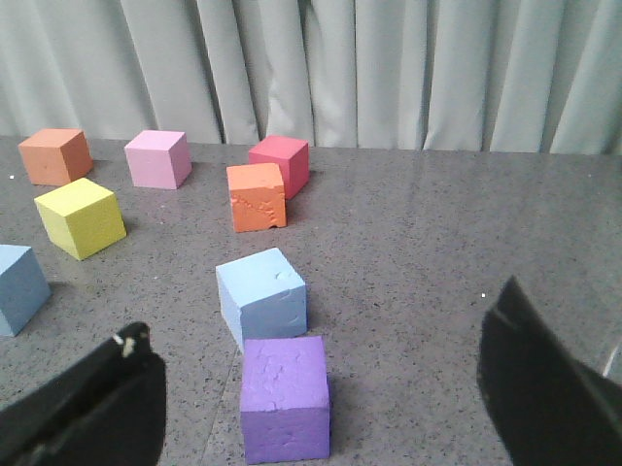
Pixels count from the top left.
If someone pokes the right side of the blue block at (24, 288) from the camera's perspective, does it slide farther or closer with respect to the purple cube at (284, 400)? Answer in JSON. Answer: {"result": "farther"}
If a loop walks image rows from top to bottom, which of the blue block at (24, 288) or the purple cube at (284, 400) does it hit first? Answer in JSON. Answer: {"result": "the blue block"}
Is the statement 'the blue block at (24, 288) is to the right of the gripper, as the camera sees it' false or true? Answer in JSON. Answer: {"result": "false"}
